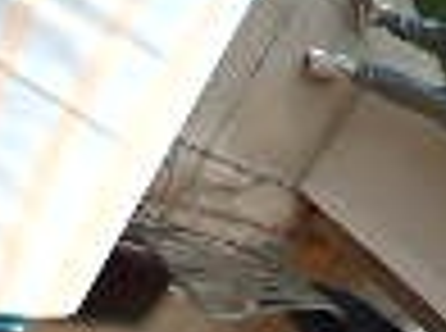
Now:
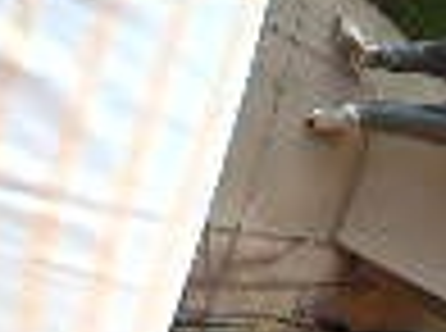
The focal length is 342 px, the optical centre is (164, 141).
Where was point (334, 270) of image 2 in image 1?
[291, 217]
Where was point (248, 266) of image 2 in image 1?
[208, 190]
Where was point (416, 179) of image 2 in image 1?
[392, 147]
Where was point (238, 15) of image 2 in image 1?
out of view
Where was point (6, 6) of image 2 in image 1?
out of view
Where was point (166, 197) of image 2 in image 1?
[173, 36]
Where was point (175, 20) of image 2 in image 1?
out of view
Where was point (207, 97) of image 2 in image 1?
out of view
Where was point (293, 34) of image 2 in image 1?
out of view
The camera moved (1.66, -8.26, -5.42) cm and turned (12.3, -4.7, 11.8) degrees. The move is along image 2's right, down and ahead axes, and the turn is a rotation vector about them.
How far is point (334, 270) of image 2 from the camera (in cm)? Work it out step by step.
In image 1: (291, 217)
Lens distortion: too large to triangulate
Depth ≈ 166.6 cm
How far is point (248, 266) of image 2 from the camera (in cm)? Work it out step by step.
In image 1: (208, 190)
Lens distortion: too large to triangulate
Depth ≈ 140.1 cm
